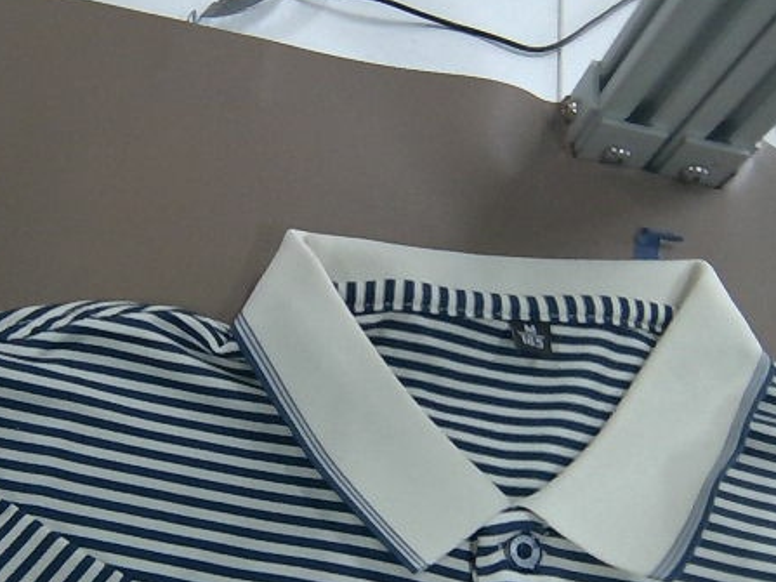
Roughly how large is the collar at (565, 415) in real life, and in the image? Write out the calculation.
Real span ≈ 16.0 cm
Edges: (269, 394), (744, 429)
Span in the image = √((744 - 269)² + (429 - 394)²) = 476 px
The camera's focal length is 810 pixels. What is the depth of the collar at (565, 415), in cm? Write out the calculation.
Distance = focal length × real span / span in the image = 810 × 16.0 / 476 = 27.2 cm
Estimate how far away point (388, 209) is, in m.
0.307
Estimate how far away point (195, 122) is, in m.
0.312
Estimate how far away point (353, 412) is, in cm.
25.9
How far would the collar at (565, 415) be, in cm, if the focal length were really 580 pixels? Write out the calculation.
Distance = focal length × real span / span in the image = 580 × 16.0 / 476 = 19.5 cm
